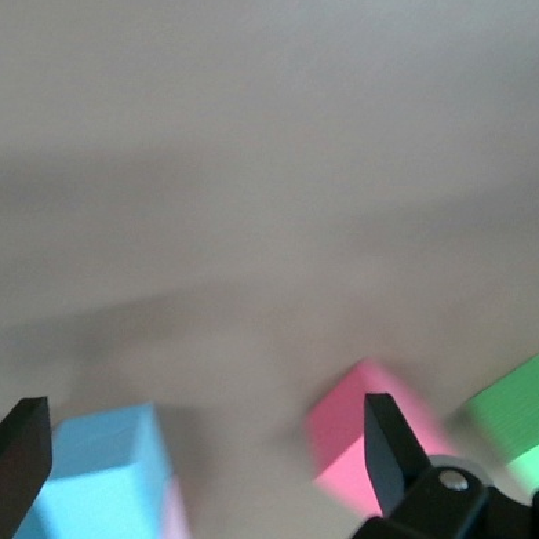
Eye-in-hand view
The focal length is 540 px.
Question: What's the tool-frame vertical offset between the gripper's line and the light blue block at (104,491)?
Answer: 11.5 centimetres down.

Question: How far away from the viewer does the small red matte foam cube at (337,418) sit?
Answer: 33.3 centimetres.

Question: For alignment with the small red matte foam cube at (337,418), would you move the gripper left or right?
Answer: Right.

Question: What lateral offset do the fingertips have to make up to be aligned with the light blue block at (104,491)?
Answer: 6.7 centimetres left.

Question: Do the fingers need to come up or go down in the wrist cam's view to aim at the small red matte foam cube at (337,418)?
Answer: Down.

